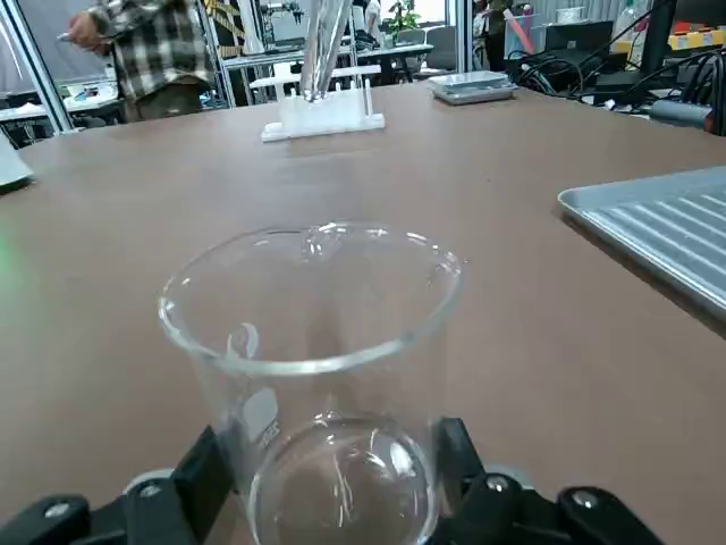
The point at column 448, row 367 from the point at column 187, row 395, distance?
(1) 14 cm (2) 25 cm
(1) 14 cm
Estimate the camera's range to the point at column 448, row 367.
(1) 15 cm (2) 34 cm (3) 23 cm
(3) 23 cm
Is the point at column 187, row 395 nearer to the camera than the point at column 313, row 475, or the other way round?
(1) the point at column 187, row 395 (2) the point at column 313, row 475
(2) the point at column 313, row 475
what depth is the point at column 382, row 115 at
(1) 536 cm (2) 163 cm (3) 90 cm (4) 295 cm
(3) 90 cm
